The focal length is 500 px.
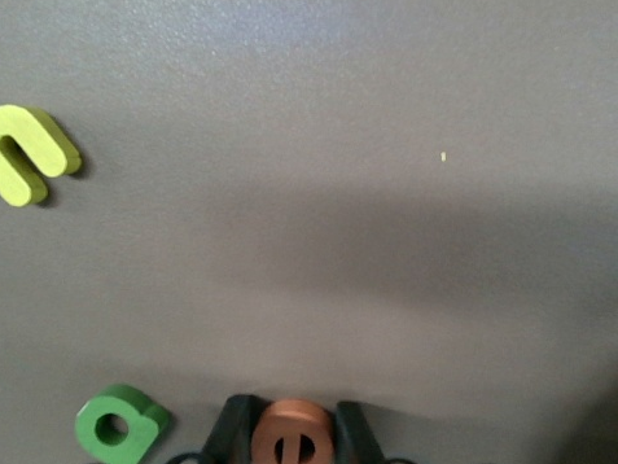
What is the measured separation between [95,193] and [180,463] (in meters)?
0.079

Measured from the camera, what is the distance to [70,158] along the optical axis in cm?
14.0

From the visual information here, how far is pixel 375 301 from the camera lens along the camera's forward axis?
144 mm

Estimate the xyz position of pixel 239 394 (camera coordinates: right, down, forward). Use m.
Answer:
(-0.022, 0.051, 0.156)

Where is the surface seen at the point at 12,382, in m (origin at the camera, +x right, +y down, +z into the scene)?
(-0.096, 0.049, 0.163)

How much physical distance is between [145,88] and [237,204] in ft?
0.131

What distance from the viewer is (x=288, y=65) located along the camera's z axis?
0.134m

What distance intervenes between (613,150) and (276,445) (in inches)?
4.99

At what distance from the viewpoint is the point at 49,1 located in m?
0.138

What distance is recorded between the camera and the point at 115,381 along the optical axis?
159 millimetres

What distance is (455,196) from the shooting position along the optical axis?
136 millimetres

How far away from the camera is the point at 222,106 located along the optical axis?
0.138 meters

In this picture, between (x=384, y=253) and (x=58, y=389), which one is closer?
(x=384, y=253)

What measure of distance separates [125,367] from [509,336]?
0.117 m

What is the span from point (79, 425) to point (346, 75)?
0.132 meters

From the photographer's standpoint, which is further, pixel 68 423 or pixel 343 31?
pixel 68 423

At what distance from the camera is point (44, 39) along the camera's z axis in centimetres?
14.0

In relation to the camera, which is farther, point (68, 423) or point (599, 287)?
point (68, 423)

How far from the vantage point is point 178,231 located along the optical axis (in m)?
0.147

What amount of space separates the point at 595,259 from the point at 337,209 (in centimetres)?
7.3

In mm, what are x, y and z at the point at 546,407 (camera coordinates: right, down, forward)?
(71, 52, 144)
